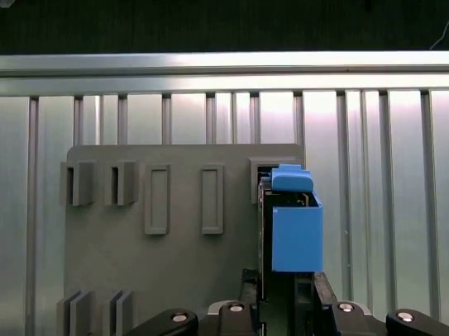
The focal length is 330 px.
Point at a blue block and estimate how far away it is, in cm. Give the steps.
Position in the image: (296, 224)
Edges: (297, 207), (297, 272)
Size in the image = 272 - 207 = 65 px
Real size ≈ 2.3 cm
Distance from the camera = focal length · real size / size in the image = 330 · 2.3 / 65 = 11.7 cm
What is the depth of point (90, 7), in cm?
108.5
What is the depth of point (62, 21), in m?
1.081
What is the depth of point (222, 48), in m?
1.089
